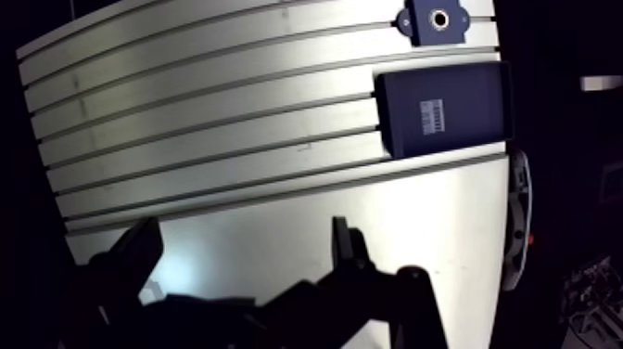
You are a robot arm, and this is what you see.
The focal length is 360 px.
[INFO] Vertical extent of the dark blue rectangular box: 2.9 centimetres
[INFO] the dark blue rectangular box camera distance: 50.2 centimetres
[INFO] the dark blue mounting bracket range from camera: 44.2 centimetres
